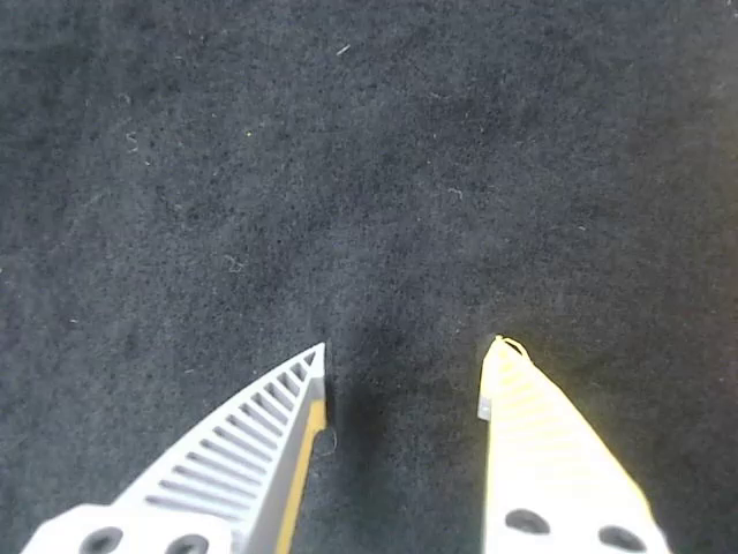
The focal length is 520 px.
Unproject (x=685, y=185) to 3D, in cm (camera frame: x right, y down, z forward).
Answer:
(8.4, -2.2, 13.5)

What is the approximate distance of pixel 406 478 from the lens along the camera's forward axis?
131 millimetres

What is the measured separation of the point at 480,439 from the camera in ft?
0.429

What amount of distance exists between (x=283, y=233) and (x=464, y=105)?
0.060 m

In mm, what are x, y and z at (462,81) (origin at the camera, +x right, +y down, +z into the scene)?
(29, -51, 142)

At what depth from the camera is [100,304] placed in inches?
5.58

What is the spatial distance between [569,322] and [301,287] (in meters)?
0.069

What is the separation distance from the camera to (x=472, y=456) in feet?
0.428

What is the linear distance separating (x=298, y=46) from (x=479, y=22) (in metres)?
0.050

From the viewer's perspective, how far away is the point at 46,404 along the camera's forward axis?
0.458 ft

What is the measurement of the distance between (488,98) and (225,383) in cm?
10.3

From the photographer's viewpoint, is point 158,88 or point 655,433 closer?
point 655,433

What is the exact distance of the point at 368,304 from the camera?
0.448 ft

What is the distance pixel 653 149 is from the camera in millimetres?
136

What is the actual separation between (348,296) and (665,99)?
3.83 inches

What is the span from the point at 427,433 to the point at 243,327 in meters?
0.054

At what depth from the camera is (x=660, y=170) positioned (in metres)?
0.136

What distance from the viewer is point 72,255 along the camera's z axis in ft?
0.472

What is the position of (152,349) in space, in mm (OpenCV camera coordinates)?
(-54, 21, 139)
